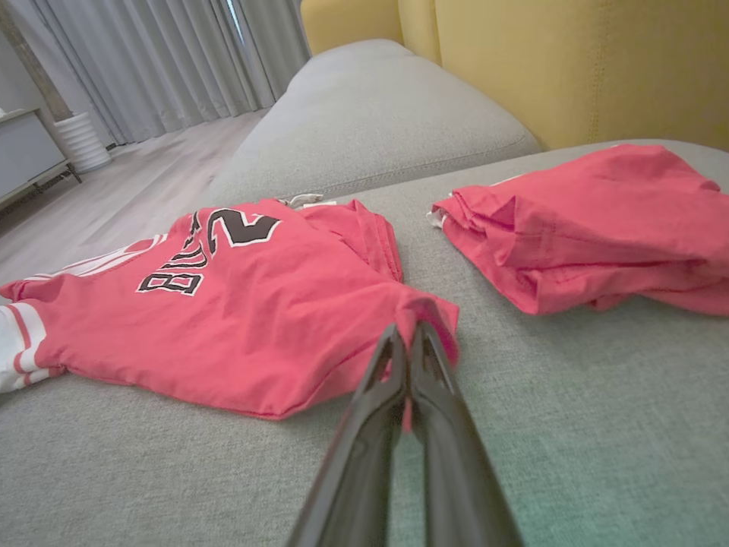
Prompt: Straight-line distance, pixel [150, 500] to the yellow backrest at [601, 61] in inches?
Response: Approximately 23.2 inches

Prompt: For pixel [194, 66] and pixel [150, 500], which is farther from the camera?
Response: Pixel [194, 66]

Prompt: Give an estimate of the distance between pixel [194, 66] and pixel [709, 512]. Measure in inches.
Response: Approximately 156.3 inches

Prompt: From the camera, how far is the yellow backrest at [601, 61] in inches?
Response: Approximately 17.3 inches

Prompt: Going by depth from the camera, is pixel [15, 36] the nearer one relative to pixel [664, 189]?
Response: No

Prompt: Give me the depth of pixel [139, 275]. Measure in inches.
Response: Approximately 12.3 inches

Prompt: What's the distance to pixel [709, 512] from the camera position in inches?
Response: Approximately 4.0 inches

